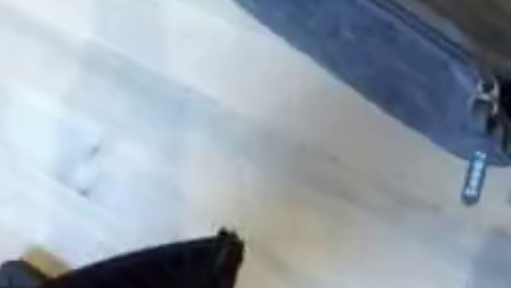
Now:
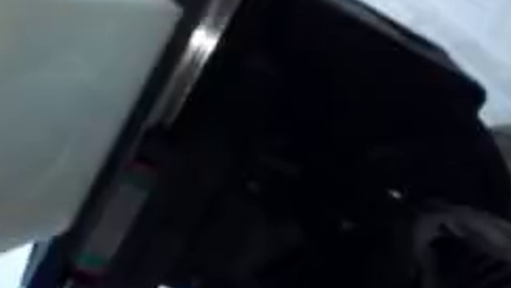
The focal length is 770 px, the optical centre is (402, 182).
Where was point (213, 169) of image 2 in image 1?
out of view
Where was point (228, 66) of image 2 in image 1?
out of view
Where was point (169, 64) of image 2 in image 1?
out of view
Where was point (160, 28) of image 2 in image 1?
out of view
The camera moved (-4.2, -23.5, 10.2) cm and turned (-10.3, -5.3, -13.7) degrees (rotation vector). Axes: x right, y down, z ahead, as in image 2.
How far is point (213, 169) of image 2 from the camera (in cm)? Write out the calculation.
Match in image 1: out of view, so can't triangulate
Depth ≈ 15.2 cm
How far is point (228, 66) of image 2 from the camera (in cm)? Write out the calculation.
Match in image 1: out of view, so can't triangulate
Depth ≈ 14.4 cm
